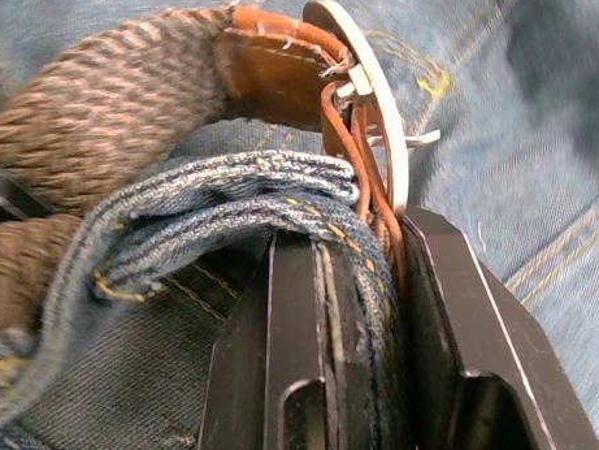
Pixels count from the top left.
From the viewpoint of this photo, the surface at (287,206) is 0.07 m away.
In the depth comparison of the surface at (108,406) and the surface at (433,26), the closer one is the surface at (108,406).
Measured from the camera, the surface at (152,394) is 0.12 m away.
The estimated distance from the surface at (109,38) to the surface at (433,26) is 0.14 m.
